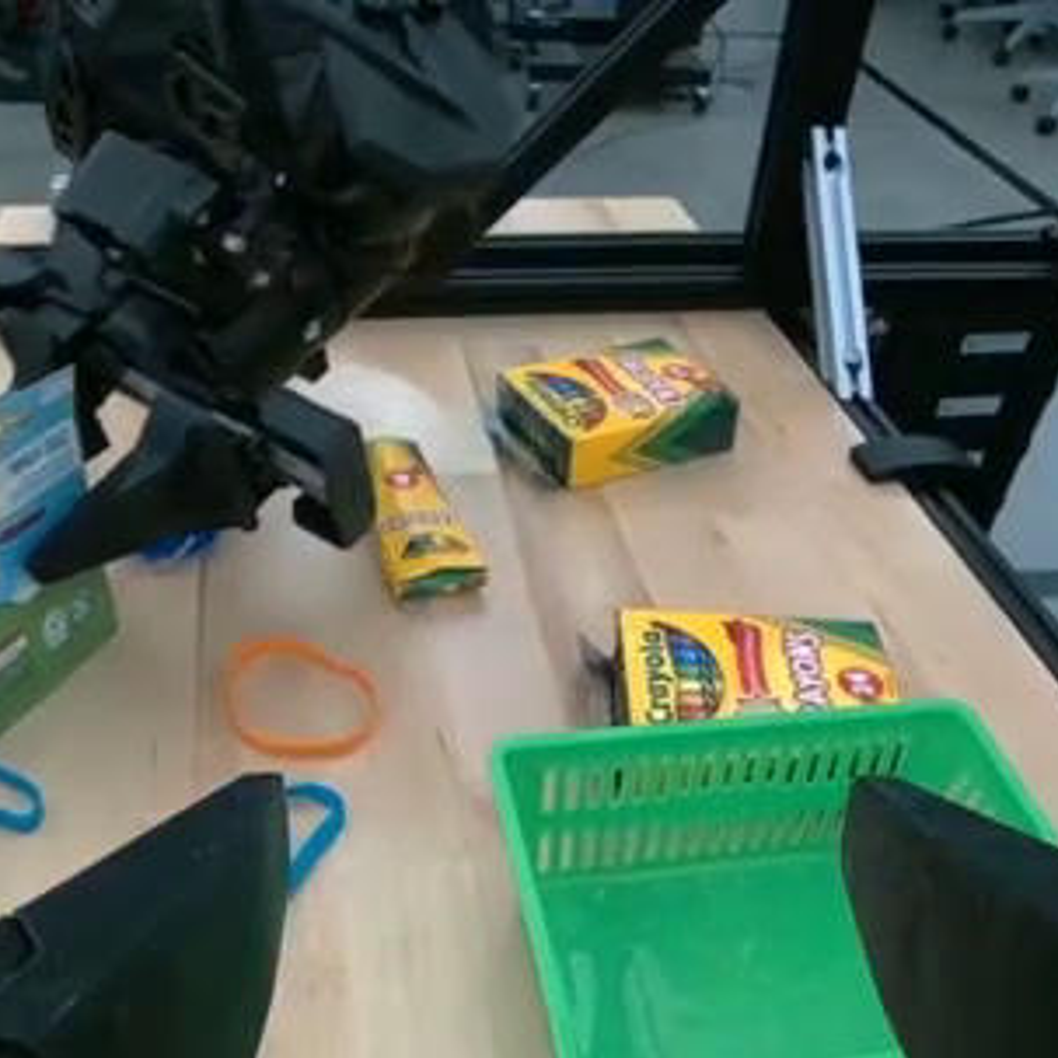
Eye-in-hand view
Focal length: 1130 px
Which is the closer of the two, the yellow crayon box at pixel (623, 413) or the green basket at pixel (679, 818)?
the green basket
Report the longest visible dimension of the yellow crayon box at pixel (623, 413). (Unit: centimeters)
11.3 centimeters
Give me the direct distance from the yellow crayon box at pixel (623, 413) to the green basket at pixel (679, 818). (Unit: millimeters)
246 millimeters
